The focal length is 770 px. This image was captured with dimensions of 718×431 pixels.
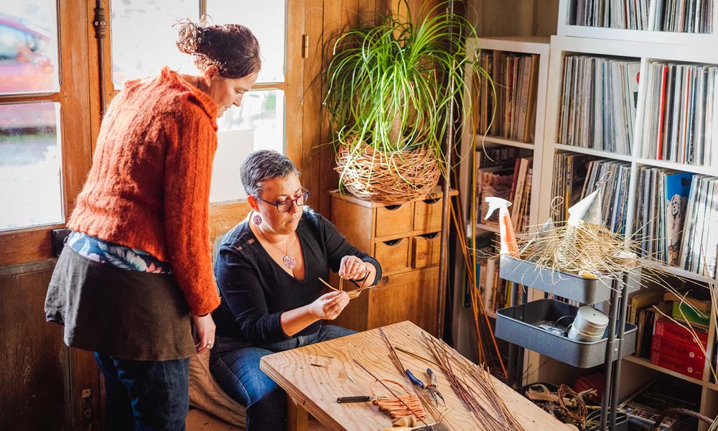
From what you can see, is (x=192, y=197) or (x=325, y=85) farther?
(x=325, y=85)

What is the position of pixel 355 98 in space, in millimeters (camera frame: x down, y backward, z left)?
(-488, -3217, 17)

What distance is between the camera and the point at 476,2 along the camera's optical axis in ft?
11.2

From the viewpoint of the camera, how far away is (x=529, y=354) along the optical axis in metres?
3.28

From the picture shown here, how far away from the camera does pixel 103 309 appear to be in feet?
6.22

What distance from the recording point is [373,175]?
2996mm

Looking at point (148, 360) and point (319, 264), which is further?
point (319, 264)

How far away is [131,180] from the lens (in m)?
1.84

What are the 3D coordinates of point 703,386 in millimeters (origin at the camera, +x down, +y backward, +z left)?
(611, -2754, -1233)

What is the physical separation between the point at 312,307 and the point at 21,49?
1227 mm

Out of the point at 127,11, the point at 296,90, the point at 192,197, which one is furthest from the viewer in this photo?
the point at 296,90

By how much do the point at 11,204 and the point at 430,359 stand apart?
144 centimetres

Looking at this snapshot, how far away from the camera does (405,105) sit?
2881 mm

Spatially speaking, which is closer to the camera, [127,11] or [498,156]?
[127,11]

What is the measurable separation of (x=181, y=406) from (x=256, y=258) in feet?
2.02

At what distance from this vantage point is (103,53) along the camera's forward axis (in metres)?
2.58

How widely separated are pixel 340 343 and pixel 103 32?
1.30 meters

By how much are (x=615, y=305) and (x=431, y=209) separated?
3.32ft

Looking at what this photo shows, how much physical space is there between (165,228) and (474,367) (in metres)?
0.94

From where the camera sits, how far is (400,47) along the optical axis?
3023mm

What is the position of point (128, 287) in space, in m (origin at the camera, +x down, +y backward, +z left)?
(0.18, -1.88, 0.56)

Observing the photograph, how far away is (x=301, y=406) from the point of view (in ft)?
6.73

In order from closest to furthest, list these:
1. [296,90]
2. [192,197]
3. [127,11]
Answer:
[192,197], [127,11], [296,90]
